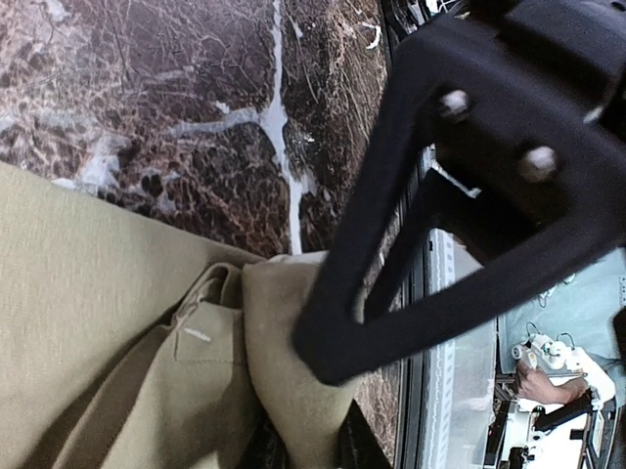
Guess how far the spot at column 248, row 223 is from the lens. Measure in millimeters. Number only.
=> 100
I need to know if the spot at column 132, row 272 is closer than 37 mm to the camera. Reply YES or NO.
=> NO
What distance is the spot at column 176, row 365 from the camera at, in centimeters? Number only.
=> 6.6
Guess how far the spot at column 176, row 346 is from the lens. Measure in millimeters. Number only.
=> 67
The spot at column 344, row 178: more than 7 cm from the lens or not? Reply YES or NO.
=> YES
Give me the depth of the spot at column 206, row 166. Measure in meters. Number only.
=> 0.089
